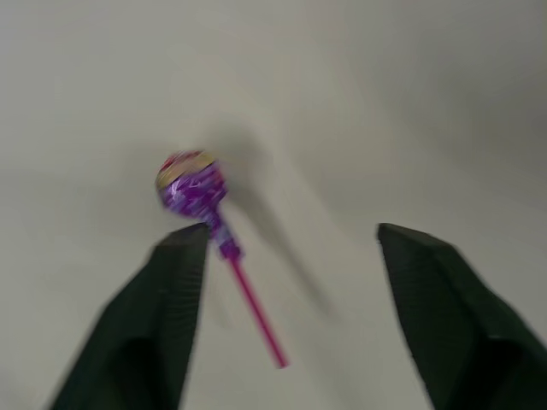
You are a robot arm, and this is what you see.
Tell me the distance from the viewpoint to the point at <320, 290>. [centimetres] Leave out the unit. -> 14.5
the depth at the purple lollipop? [centimetres] Leave out the unit. -> 12.9
I'd like to know which is nearer the camera: the point at <179, 385> or the point at <274, 189>. -> point at <179, 385>
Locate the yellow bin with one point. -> yellow bin not visible
